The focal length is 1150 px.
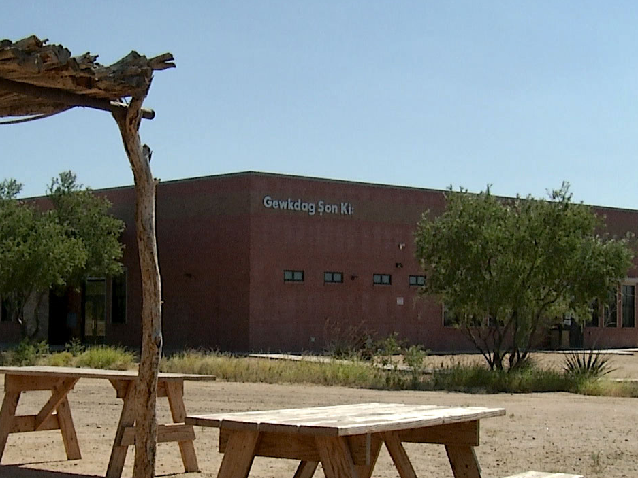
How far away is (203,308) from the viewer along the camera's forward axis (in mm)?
39255

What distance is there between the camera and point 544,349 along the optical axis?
47.9 metres

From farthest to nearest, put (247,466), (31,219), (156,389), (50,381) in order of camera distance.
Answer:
(31,219)
(50,381)
(156,389)
(247,466)

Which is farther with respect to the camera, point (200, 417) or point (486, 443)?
point (486, 443)

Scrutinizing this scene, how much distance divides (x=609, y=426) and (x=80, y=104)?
979cm

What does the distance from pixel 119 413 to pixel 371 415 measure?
391 inches

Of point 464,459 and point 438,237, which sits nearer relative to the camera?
point 464,459

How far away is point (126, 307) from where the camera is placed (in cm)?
4091

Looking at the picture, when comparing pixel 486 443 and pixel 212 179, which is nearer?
pixel 486 443

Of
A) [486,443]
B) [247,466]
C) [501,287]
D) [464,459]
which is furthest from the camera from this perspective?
[501,287]

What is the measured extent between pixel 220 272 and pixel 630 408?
21699 millimetres

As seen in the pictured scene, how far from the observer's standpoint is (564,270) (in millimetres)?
27152

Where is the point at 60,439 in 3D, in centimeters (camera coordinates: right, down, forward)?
(-291, 226, 1270)

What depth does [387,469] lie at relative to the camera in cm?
1072

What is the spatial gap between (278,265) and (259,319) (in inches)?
78.2

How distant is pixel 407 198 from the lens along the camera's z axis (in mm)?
43004

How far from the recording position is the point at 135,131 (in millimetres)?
7874

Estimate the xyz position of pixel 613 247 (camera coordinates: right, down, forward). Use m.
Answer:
(7.16, 0.23, 28.76)

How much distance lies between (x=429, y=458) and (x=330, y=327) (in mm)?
28592

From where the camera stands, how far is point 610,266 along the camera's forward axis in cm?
2805

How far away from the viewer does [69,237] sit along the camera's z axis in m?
37.3

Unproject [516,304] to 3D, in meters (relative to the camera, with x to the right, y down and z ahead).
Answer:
(4.57, 1.53, 27.14)

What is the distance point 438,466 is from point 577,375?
14.6 m
